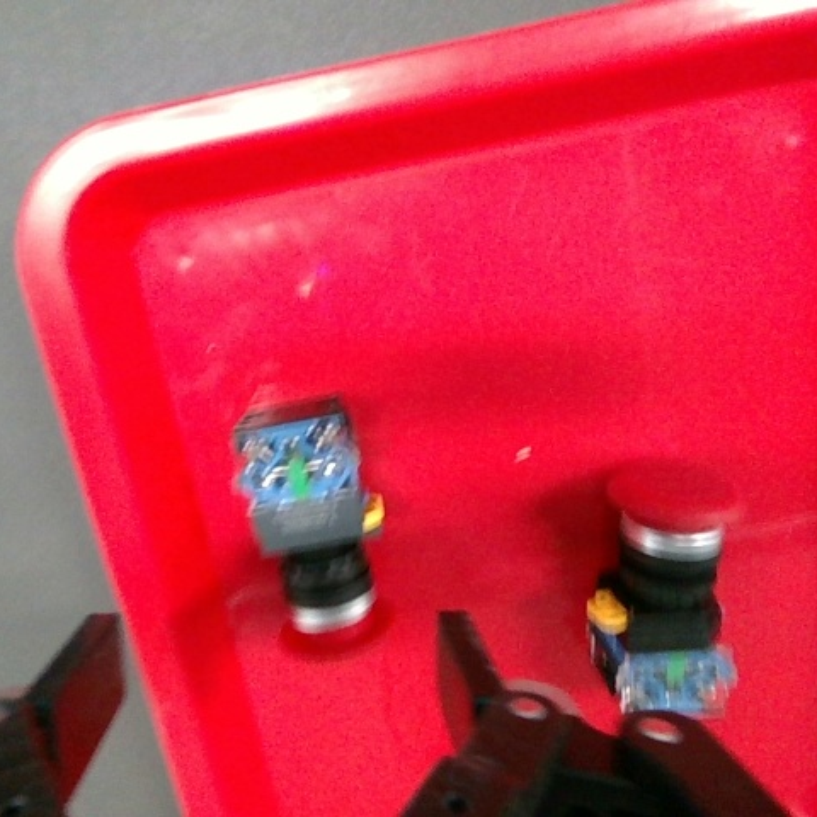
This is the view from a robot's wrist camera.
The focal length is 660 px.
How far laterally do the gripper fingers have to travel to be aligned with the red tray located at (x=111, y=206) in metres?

0.049 m to the left

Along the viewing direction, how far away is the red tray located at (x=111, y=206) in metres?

0.187 m

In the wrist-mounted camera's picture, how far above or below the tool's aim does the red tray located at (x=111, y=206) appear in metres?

0.119 m up

